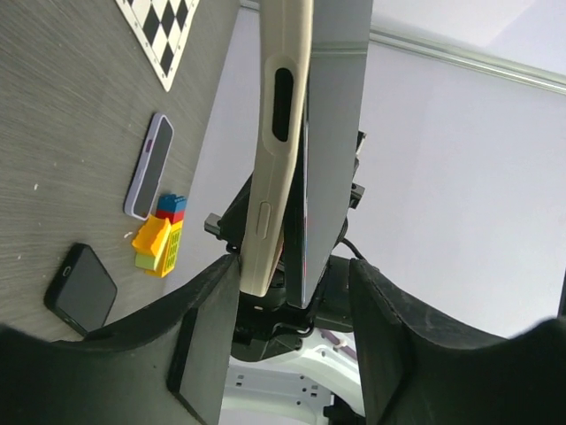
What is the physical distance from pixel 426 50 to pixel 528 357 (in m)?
1.011

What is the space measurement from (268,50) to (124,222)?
1.664 ft

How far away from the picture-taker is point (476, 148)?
91.2cm

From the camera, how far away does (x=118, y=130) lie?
46.1 centimetres

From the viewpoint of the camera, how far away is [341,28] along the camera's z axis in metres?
0.113

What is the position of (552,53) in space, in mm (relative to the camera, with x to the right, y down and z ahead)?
(609, -359, 830)

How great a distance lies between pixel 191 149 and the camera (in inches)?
31.08

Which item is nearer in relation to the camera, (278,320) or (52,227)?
(278,320)

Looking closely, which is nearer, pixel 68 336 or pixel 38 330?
pixel 38 330

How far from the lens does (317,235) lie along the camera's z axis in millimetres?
147

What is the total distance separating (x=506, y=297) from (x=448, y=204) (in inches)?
10.44

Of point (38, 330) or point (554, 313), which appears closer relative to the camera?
point (38, 330)

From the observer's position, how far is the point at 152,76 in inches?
20.34

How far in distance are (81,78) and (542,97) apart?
1017 millimetres

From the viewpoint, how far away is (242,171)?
89.1 cm

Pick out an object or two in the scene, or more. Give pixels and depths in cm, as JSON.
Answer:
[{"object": "phone", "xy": [326, 159], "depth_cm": 13.1}]

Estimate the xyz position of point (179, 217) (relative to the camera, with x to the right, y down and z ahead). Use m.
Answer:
(-0.185, 0.009, 0.697)

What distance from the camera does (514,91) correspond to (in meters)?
0.917
